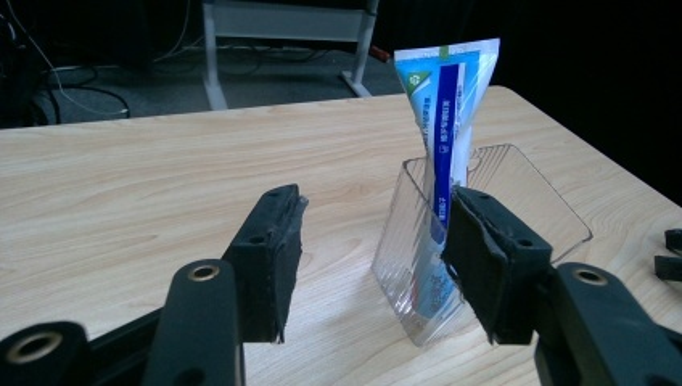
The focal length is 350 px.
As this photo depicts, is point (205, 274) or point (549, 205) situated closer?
point (205, 274)

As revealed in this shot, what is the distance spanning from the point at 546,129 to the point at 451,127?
456mm

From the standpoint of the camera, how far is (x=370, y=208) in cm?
36.0

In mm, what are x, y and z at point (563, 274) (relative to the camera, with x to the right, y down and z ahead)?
(42, 15, 66)

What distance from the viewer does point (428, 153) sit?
203mm

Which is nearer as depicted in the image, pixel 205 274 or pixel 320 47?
pixel 205 274

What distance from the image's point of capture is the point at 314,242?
0.317m

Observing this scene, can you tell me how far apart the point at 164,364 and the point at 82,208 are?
1.038ft

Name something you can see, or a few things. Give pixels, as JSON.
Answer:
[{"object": "clear ribbed plastic cup", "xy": [402, 253]}]

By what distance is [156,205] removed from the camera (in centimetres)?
31.3

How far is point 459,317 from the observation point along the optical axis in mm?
245

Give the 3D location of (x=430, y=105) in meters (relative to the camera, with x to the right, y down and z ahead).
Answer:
(0.050, -0.050, 0.198)

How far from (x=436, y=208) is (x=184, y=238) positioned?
0.209 m

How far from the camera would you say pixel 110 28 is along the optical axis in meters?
1.331

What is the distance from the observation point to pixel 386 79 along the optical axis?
2.000 metres

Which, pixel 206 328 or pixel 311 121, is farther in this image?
pixel 311 121

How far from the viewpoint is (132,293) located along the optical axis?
0.253 m

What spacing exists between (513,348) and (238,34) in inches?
62.71
